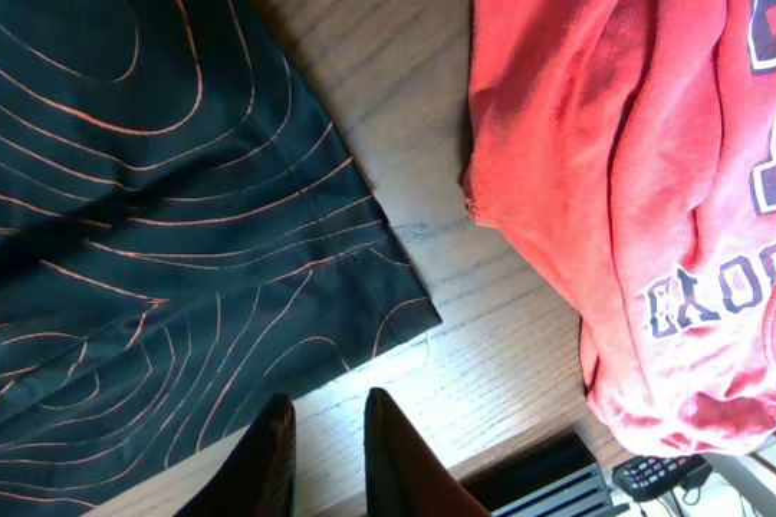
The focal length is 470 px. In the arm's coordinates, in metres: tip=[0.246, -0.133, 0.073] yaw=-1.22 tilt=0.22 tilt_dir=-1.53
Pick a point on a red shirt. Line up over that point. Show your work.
Red shirt: at (628, 181)
Where the gripper would land: (278, 241)
Gap right in the image: about 0.121 m
Gap up in the image: about 0.023 m
Image right, in the arm's axes = (cos(yaw), sin(yaw)) = (cos(-1.22), sin(-1.22)) = (0.344, -0.939)
Image up, in the arm's axes = (-sin(yaw), cos(yaw)) = (0.939, 0.344)
Move = gap right * image right + gap up * image up = 0.121 * (0.344, -0.939) + 0.023 * (0.939, 0.344) = (0.063, -0.106) m
New position = tip + move = (0.246, -0.133) + (0.063, -0.106) = (0.309, -0.239) m
Distance to move = sqrt(0.063^2 + (-0.106)^2) = 0.123 m
Already lined up (within 0.02 m)? 0.123 >= 0.02, so no
